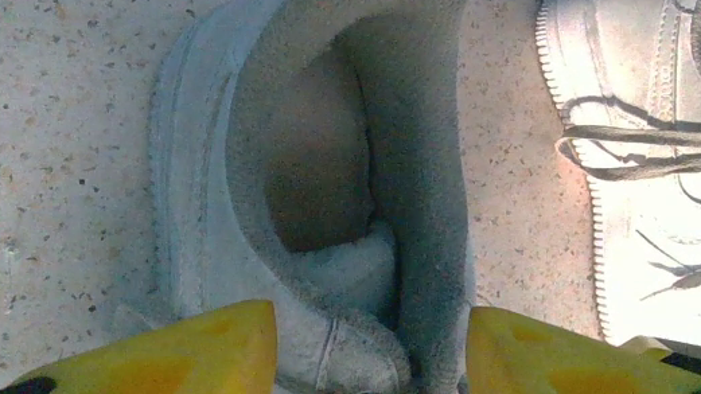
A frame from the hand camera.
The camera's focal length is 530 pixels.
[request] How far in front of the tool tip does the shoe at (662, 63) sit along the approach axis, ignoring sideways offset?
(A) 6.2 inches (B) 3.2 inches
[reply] A
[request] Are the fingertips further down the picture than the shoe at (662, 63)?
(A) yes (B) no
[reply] A
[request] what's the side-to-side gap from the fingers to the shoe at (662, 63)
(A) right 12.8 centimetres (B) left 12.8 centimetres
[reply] A
